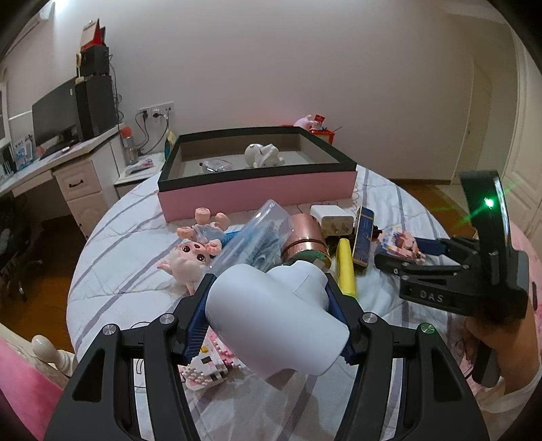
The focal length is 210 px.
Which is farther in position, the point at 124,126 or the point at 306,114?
the point at 306,114

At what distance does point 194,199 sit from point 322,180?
0.17m

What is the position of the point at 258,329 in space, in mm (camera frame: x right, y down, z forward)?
(-3, 40, 72)

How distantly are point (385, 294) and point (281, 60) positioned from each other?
1.46 meters

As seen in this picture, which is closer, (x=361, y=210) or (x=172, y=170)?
(x=361, y=210)

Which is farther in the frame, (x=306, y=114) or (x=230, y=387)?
(x=306, y=114)

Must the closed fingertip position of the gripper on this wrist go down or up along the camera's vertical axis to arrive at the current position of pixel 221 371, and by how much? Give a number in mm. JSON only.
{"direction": "down", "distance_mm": 59}

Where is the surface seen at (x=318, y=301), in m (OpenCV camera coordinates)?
(0.023, 0.034, 0.084)

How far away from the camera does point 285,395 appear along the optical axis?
105mm

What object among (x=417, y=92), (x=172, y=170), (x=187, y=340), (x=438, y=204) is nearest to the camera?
(x=187, y=340)

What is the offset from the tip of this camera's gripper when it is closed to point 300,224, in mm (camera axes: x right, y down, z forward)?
(33, -34, 65)

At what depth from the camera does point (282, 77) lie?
45.39 inches

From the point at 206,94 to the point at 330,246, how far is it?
52.01 inches

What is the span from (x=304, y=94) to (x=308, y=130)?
290 millimetres

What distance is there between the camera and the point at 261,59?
104.6cm

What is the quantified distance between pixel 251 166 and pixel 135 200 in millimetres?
208

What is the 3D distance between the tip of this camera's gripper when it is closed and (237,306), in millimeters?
55

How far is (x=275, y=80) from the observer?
1159mm

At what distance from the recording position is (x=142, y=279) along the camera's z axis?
6.98 inches

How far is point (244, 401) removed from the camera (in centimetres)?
10.1

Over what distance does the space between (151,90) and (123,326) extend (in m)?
1.42

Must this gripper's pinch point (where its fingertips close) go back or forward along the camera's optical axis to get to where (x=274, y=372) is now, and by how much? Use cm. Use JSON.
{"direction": "back", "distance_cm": 5.6}

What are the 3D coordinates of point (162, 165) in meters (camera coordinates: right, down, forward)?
(-0.611, -0.337, 1.088)

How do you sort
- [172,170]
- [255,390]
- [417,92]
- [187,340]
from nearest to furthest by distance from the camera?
[187,340], [255,390], [172,170], [417,92]

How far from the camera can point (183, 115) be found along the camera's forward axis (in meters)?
1.17

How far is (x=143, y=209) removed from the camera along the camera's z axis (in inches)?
10.73

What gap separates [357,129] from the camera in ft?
4.91
